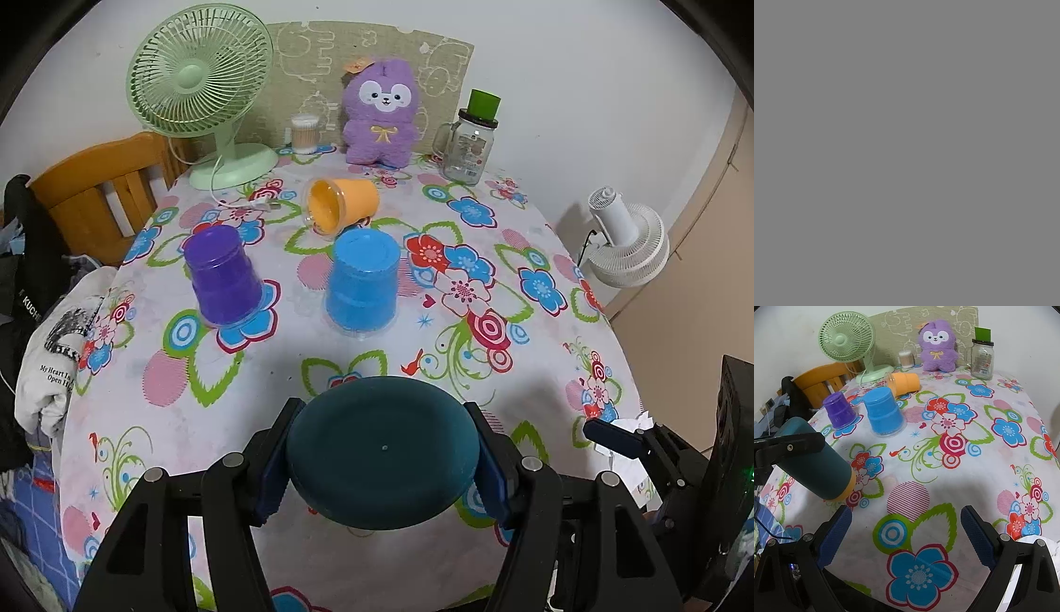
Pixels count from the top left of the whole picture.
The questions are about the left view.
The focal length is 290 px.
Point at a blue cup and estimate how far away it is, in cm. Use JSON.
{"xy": [363, 283], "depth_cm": 21.8}
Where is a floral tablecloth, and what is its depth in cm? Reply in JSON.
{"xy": [471, 292], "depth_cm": 32.3}
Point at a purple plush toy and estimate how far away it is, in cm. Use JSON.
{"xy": [381, 113], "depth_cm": 39.3}
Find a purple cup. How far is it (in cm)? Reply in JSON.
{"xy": [225, 275], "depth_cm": 21.6}
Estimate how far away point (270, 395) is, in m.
0.227
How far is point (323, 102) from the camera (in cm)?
43.4
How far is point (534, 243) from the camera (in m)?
0.409
